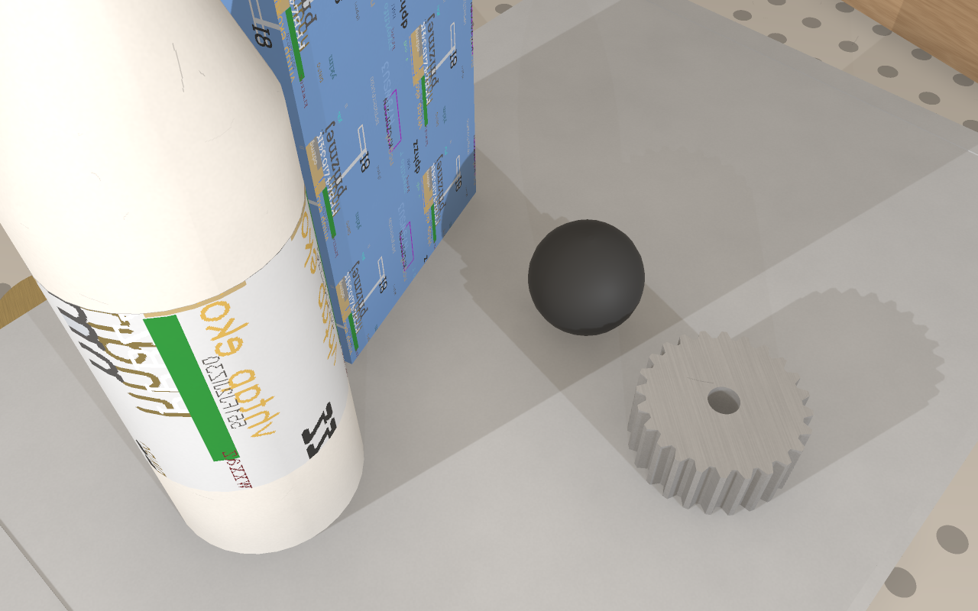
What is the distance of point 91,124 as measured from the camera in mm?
146

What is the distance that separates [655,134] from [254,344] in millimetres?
239

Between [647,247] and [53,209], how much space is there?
23.1cm

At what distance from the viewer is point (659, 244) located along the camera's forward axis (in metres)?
0.34

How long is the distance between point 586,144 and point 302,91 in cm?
18.1

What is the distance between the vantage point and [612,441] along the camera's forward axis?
0.941ft

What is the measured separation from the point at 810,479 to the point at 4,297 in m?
0.49

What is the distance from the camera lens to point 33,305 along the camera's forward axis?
0.55 metres

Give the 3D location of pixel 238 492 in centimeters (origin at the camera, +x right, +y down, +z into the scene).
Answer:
(-6.6, 4.9, 23.3)

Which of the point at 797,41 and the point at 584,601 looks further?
the point at 797,41

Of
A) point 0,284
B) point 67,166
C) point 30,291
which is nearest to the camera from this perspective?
point 67,166

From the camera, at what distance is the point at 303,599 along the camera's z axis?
254 millimetres

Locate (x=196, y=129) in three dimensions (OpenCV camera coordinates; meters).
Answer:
(-0.051, -0.031, 0.154)

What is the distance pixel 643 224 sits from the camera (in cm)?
34.7

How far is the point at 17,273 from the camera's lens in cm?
70.9

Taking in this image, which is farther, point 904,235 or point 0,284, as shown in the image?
point 0,284

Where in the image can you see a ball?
(586,277)

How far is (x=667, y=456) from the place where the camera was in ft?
0.86
